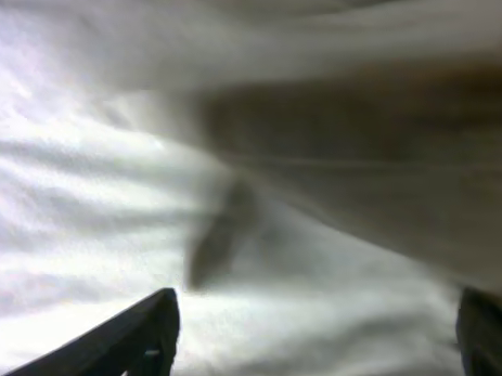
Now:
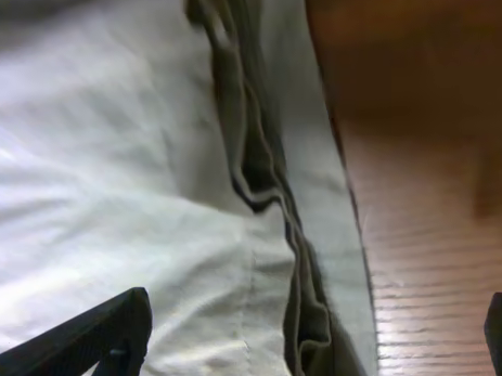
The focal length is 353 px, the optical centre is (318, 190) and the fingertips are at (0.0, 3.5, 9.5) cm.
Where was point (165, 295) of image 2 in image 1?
[310, 347]
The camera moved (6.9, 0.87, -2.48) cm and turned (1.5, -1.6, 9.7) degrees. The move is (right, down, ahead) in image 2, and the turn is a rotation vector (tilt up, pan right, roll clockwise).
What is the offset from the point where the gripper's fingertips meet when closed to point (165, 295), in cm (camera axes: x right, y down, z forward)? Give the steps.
In image 1: (310, 347)
Lens distortion: small
Corrected for the turn = (310, 347) rotated by (-1.5, 1.6, -9.7) degrees = (347, 357)
Shift in x = 347 − 165 = 182 px
Pixels from centre = 347 − 318 = 29 px
Depth = (focal length × move right − pixels from centre × move ahead) ÷ shift = (353 × 6.9 − 29 × (-2.48)) ÷ 182 = (2435.7 − (-71.92)) ÷ 182 = 2507.62 ÷ 182 = 13.8 cm
Right of the camera = (x − centre x) × depth ÷ focal length = (165 − 318) × 13.8 ÷ 353 = -6.0 cm
Down from the camera = (y − centre y) × depth ÷ focal length = (295 − 190) × 13.8 ÷ 353 = 4.1 cm
From the fingertips = (right, down, depth) − fingertips = (-6.0, 4.1, 13.8) − (0.0, 3.5, 9.5) = (-6.0, 0.6, 4.3) cm
Between the fingers? no
